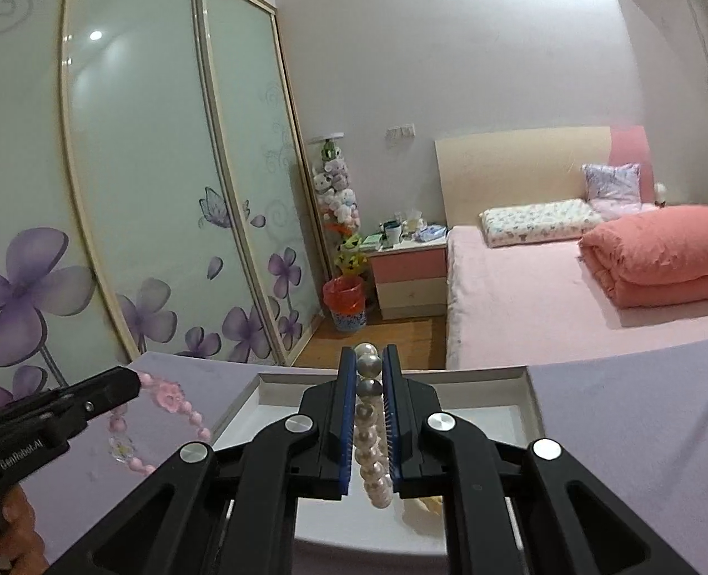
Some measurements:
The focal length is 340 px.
1. Camera distance of the spot at pixel (x=315, y=265)? Measure in meters.
2.3 m
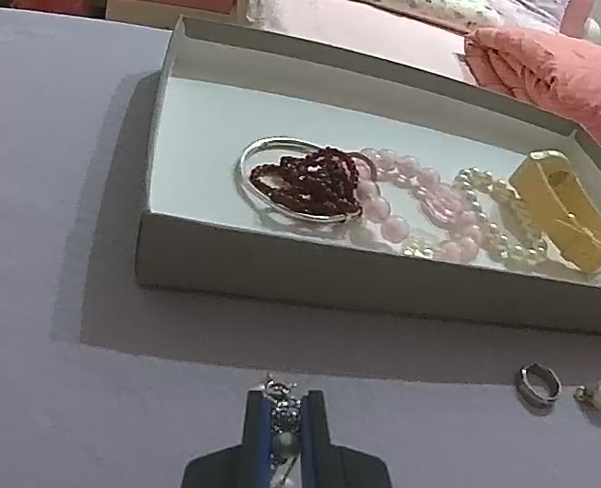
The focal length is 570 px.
2. Camera distance of the spot at pixel (x=29, y=5)? Measure in meters.
1.6 m
